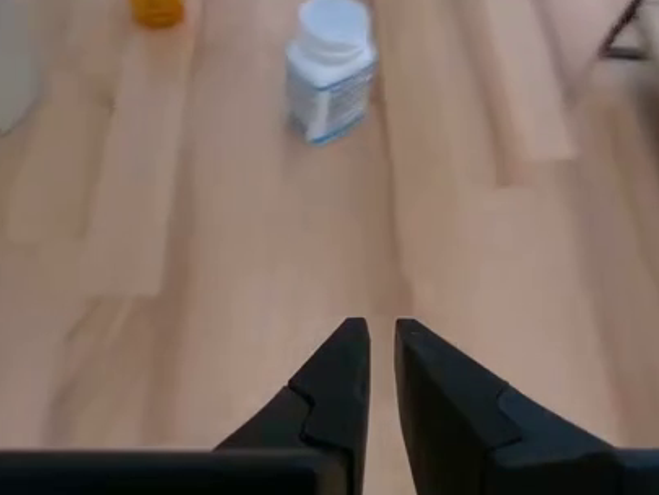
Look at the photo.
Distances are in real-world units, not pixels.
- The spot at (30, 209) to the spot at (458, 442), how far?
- Roughly 31.2 cm.
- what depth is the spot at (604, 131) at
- Roughly 38.4 cm from the viewpoint.
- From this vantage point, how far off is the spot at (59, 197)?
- Roughly 31.6 cm.
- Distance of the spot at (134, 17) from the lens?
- Somewhere near 39.2 cm.
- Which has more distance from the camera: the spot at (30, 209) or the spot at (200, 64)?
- The spot at (200, 64) is further.
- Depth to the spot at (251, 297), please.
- It's about 29.8 cm away.
